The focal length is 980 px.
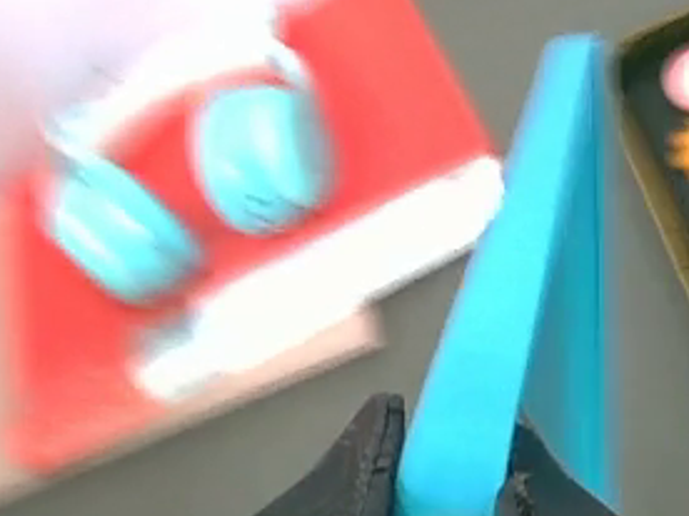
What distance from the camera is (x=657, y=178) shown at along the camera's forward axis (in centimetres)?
49.6

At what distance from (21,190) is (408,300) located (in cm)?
31.1

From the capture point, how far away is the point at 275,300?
1.761ft

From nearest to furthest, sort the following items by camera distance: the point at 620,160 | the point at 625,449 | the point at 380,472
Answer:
the point at 380,472 → the point at 625,449 → the point at 620,160

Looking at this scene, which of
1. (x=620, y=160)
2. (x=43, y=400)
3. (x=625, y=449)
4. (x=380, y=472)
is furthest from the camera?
(x=43, y=400)

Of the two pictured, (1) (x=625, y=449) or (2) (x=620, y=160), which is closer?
(1) (x=625, y=449)

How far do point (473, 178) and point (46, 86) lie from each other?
1.050 feet

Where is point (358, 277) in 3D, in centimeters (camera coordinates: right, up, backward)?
(0.8, -1.1, -52.8)

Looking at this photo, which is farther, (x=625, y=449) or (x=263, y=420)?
(x=263, y=420)

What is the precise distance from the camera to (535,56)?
0.572 meters

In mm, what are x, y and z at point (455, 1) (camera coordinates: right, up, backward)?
(71, 163, -619)

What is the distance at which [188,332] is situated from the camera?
543mm

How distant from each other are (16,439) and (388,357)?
215 mm

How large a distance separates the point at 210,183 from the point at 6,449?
19.4 cm

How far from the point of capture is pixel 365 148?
1.911 feet

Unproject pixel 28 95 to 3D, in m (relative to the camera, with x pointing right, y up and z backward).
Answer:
(-0.213, 0.110, -0.688)

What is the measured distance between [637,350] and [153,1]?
38.9 cm

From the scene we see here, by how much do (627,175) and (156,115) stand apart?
1.038 ft

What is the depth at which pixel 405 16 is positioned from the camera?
623mm

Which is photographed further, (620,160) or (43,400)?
(43,400)

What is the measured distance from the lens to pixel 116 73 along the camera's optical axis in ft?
2.255

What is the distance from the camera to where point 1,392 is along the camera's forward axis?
1.954 ft

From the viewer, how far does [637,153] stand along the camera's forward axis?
1.659 feet
